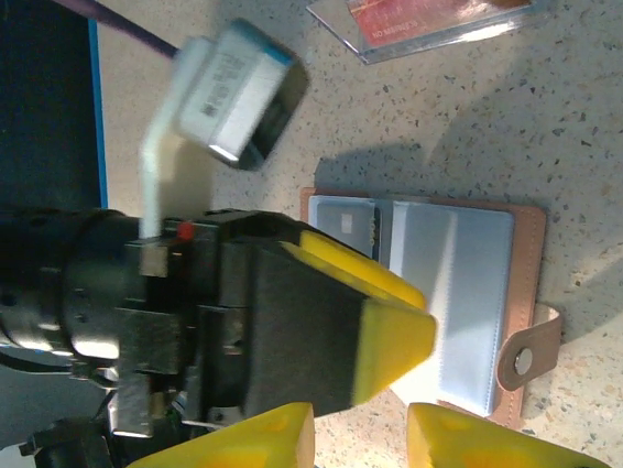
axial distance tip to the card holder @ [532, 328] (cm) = 6.5
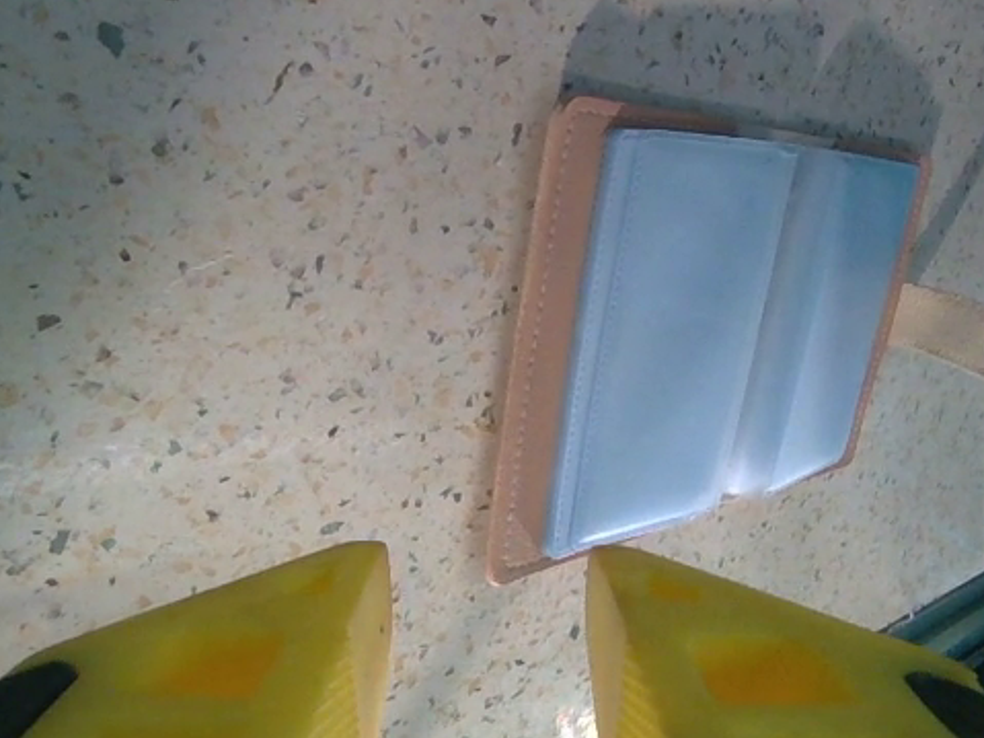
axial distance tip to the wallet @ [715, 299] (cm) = 9.8
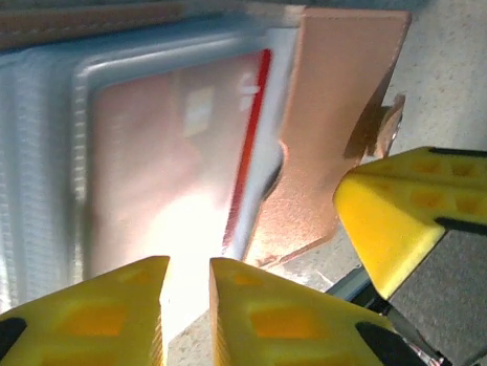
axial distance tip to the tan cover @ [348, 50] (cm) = 6.2
